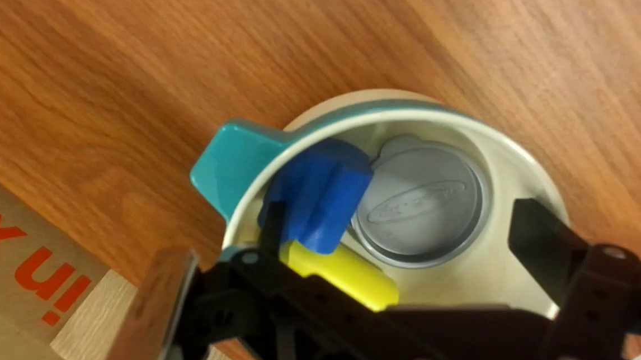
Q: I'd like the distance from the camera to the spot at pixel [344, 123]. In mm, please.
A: around 137 millimetres
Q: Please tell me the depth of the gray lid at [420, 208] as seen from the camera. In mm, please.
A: around 200 millimetres
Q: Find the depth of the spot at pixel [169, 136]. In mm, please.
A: around 195 millimetres
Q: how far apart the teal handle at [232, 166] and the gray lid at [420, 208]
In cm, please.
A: around 9.6 centimetres
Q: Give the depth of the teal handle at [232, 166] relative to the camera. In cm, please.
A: around 15.4 centimetres
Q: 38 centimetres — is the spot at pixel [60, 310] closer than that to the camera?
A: yep
